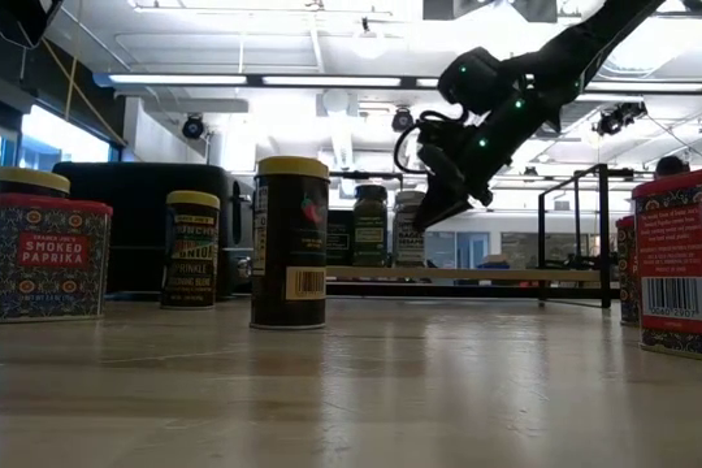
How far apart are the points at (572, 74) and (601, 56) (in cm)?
4.4
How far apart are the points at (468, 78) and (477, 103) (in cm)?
3.2
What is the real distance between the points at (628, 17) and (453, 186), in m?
0.26
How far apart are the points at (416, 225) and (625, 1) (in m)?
0.34
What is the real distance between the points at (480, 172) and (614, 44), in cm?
20.3
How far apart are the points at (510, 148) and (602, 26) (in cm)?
16.0
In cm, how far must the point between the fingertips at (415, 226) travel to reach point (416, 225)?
1.0
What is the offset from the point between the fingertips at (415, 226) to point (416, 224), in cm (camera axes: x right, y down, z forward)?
0.0, -0.3, -1.0
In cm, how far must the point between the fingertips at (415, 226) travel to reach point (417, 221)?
1.4
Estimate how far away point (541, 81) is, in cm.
48.3
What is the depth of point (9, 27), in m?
0.23
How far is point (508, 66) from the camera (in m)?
0.49
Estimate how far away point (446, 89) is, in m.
0.55
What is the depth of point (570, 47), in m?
0.46
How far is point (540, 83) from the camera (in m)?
0.48
